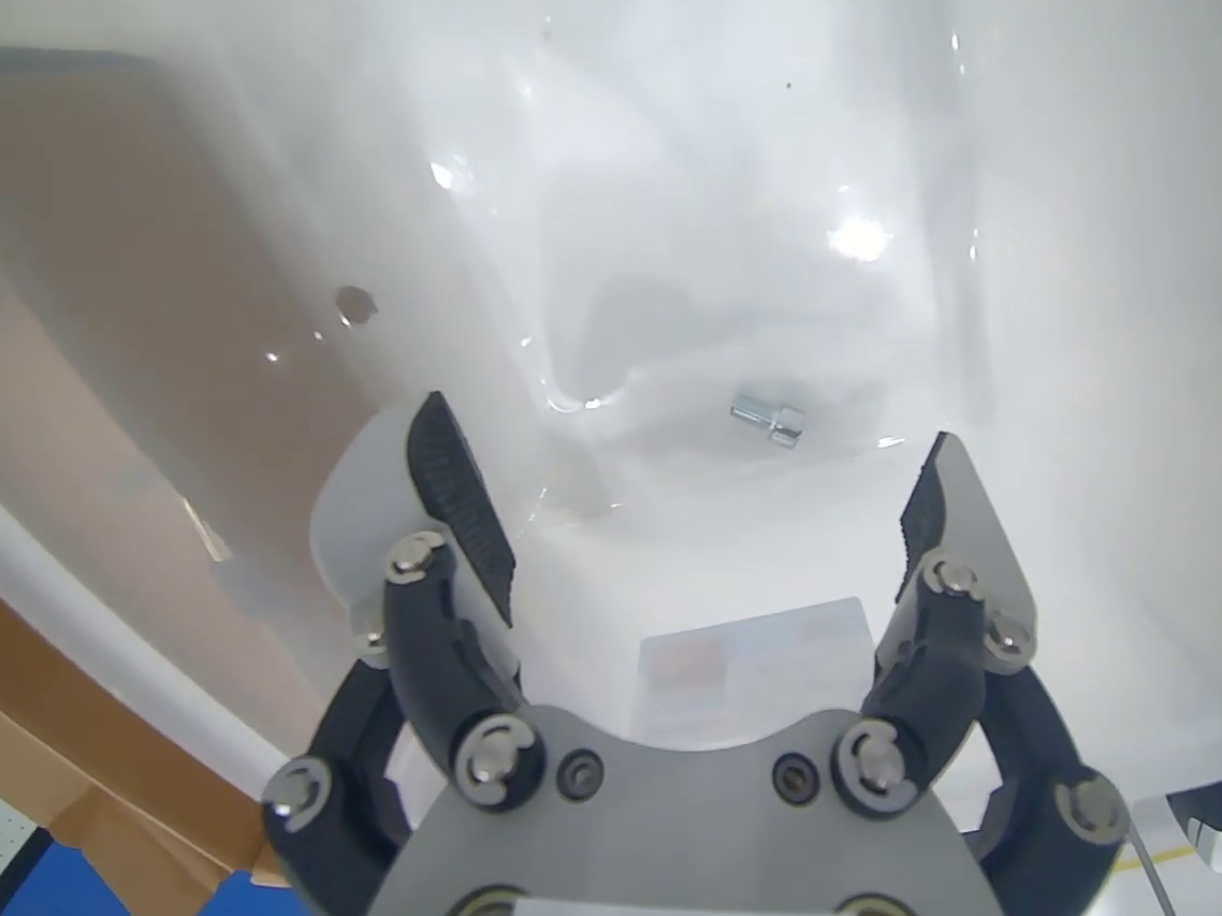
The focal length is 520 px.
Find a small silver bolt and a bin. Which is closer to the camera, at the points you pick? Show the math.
Small silver bolt: at (768, 419), depth ≈ 16.2 cm
Bin: at (950, 173), depth ≈ 12.5 cm
Depths: 12.5 < 16.2
Answer: bin
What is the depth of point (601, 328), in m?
0.152
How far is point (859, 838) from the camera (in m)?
0.052
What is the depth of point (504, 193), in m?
0.134
